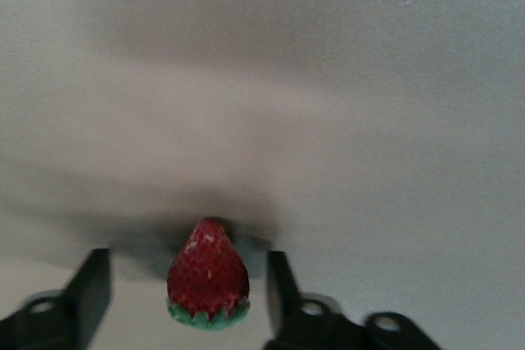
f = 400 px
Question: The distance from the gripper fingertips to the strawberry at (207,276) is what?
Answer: Close to 33 mm.

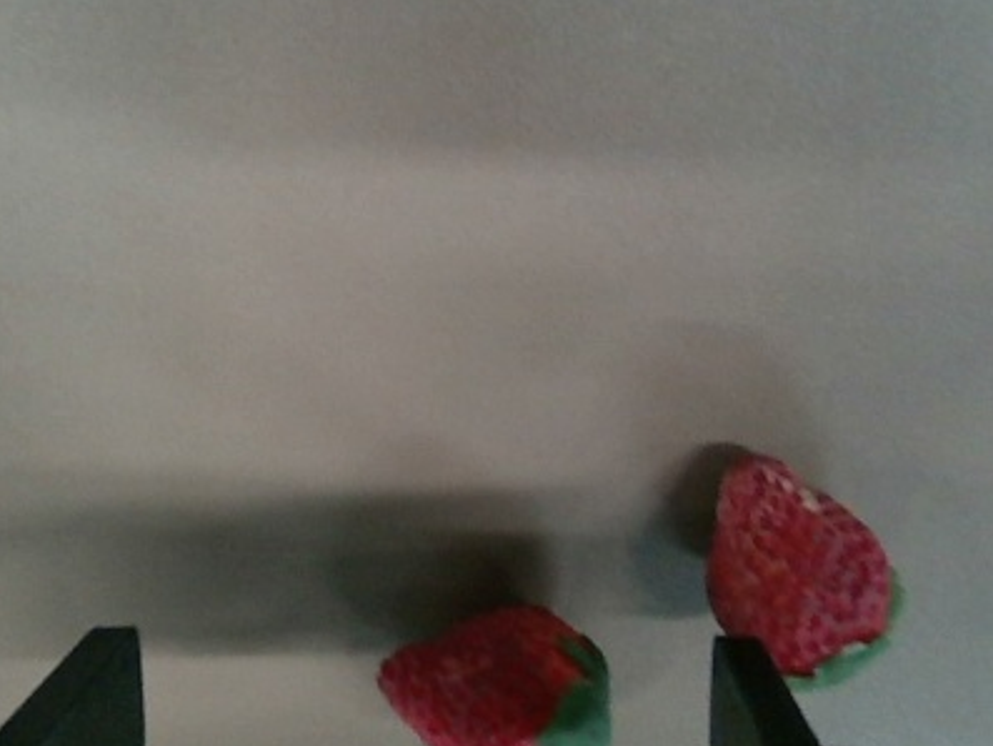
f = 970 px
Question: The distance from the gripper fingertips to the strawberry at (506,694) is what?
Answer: Close to 15 mm.

